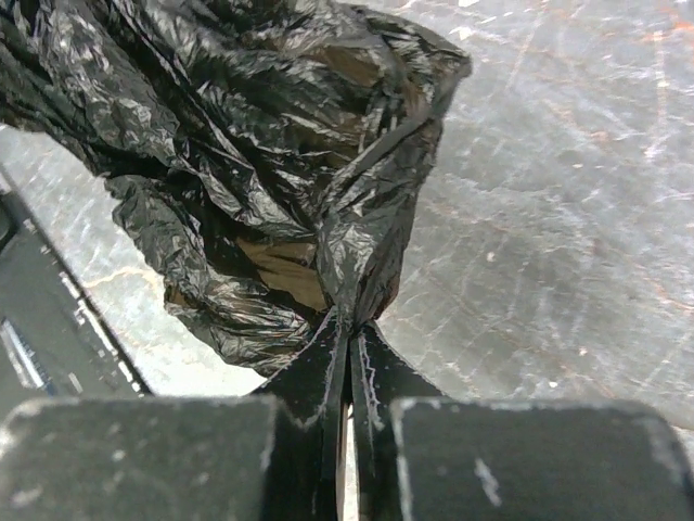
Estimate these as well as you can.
Where along the depth axis is point [666, 198], counting from the camera, in inches? A rough figure will do. Answer: 10 in
Please tell me the depth of point [565, 134] as seen from the camera. (Unit: inches) A rough figure will do. Answer: 11 in
What's the range from the camera to point [22, 167], in inches? A rough figure will do. Answer: 17 in
Give the depth of point [554, 338] relative to the camera. (Unit: inches) A rough figure will do. Answer: 10 in
Is the distance from the camera to point [204, 245] smaller than the distance from the camera to point [390, 264]? Answer: nope
Point [204, 245] is how far from point [565, 134], in inches? A rough figure will do. Answer: 9 in
